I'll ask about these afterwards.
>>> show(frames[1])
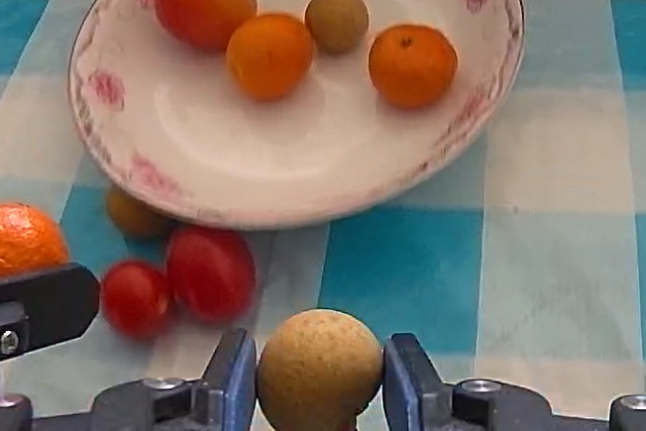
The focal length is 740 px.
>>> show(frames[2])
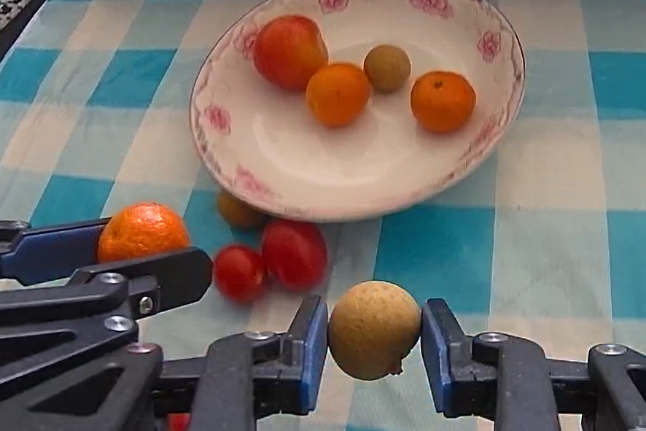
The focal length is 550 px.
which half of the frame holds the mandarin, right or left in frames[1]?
left

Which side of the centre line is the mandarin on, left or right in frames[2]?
left

